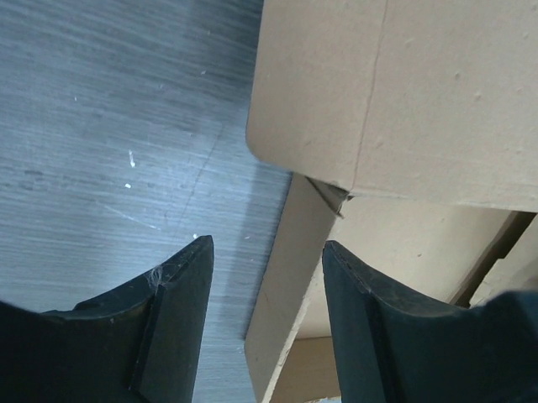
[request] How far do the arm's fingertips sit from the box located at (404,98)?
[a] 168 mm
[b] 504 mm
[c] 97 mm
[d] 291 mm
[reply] [c]
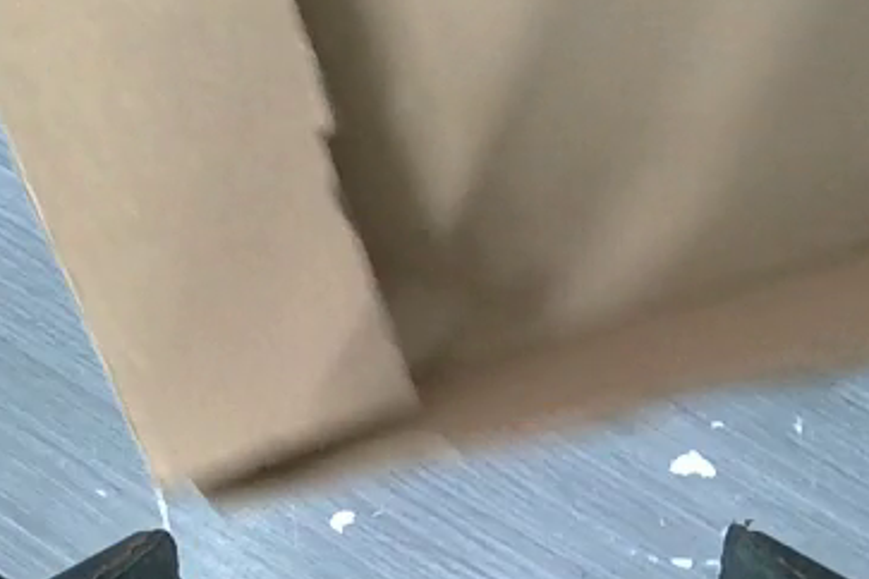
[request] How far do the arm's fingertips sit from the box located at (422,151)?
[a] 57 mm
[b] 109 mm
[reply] [b]
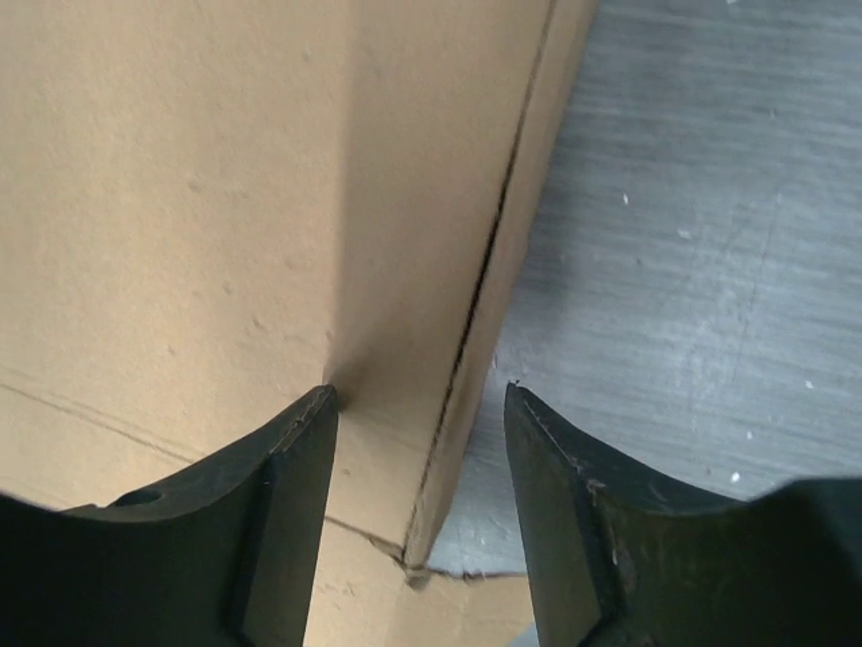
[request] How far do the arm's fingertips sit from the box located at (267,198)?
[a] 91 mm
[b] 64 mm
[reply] [a]
